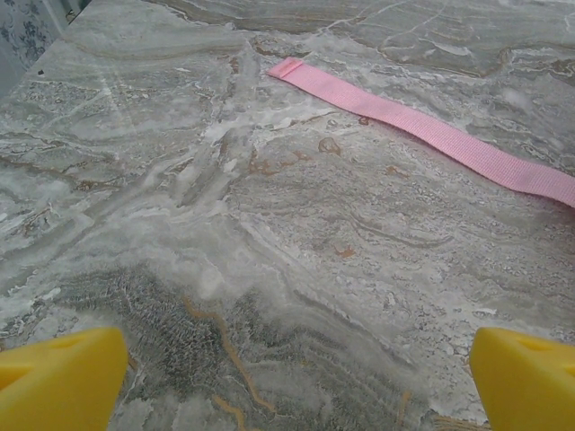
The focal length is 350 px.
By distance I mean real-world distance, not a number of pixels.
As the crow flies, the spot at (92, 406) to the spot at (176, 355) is 62mm.
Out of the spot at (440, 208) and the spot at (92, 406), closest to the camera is the spot at (92, 406).
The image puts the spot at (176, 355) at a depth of 142mm.
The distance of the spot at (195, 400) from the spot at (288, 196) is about 106mm.
